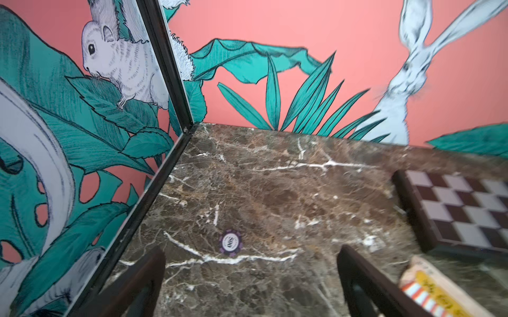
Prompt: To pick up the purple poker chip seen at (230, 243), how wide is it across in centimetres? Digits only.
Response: 3.7

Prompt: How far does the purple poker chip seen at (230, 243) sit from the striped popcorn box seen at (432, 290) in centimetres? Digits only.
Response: 29.6

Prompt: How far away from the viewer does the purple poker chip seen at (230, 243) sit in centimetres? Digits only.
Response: 29.8

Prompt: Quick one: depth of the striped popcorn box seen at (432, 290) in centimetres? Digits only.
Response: 25.0

